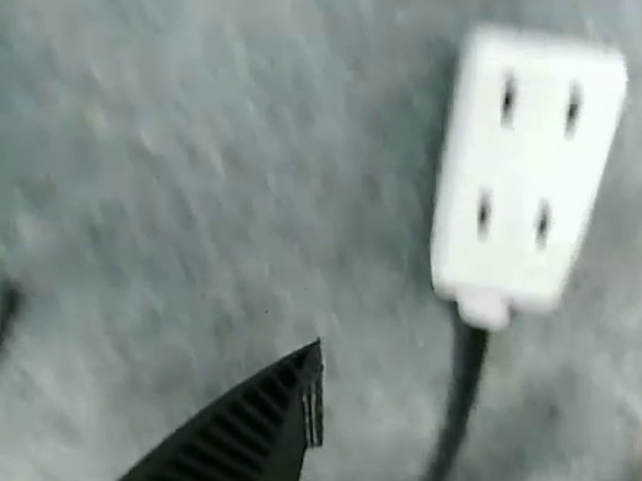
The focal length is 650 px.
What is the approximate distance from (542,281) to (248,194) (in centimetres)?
7.0

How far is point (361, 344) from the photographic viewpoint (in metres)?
0.163

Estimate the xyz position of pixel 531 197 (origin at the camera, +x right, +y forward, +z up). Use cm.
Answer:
(3.9, 12.0, 0.8)

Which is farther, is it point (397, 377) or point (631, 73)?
point (397, 377)

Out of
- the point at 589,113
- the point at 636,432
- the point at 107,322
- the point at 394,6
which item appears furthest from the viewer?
the point at 107,322

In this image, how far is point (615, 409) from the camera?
15.4 centimetres

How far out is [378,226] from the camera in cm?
15.1

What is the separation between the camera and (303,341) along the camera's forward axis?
16.6 cm

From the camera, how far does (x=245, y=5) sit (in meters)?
0.140

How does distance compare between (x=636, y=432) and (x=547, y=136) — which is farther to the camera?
(x=636, y=432)

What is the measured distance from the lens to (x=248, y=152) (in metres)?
0.152

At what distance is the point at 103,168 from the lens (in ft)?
0.525

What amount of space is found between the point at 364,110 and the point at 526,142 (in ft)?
0.131

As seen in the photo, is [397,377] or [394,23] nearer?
[394,23]

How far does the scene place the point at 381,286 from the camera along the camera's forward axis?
0.513 feet

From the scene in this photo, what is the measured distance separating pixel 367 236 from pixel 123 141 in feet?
0.200

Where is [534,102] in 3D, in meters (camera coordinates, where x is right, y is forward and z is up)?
(0.037, 0.113, 0.024)

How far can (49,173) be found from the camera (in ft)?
0.535

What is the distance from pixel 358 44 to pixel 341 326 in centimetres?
6.7

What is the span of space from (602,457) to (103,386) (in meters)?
0.133

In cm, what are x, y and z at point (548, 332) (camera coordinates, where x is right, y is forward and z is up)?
(5.4, 15.1, -2.2)

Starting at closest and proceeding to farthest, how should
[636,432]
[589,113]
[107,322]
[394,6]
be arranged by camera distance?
[589,113] < [394,6] < [636,432] < [107,322]
